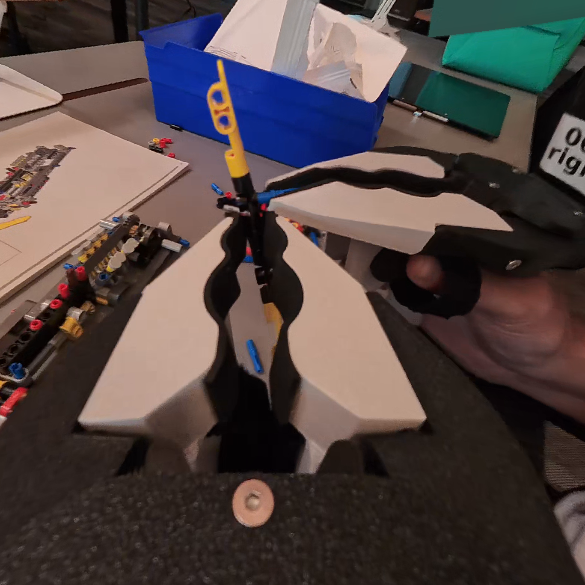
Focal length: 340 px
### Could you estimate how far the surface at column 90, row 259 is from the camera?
221 mm.

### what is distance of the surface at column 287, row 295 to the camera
103 mm.

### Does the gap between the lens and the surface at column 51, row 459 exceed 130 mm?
No.

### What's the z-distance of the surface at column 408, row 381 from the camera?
77 mm.

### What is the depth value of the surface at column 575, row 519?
240 mm.

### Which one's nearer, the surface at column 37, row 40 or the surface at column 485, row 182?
The surface at column 485, row 182.

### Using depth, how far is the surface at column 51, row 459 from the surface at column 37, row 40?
3188 mm.

